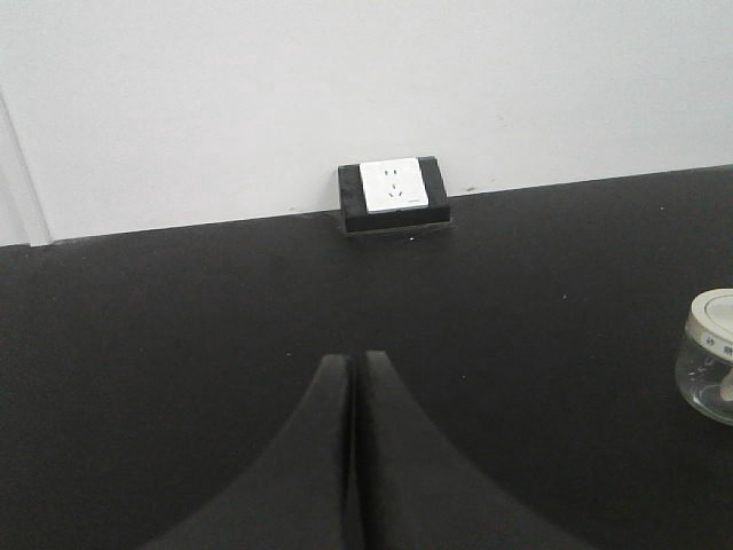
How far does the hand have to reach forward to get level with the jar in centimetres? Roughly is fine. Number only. 24
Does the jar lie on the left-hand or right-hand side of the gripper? right
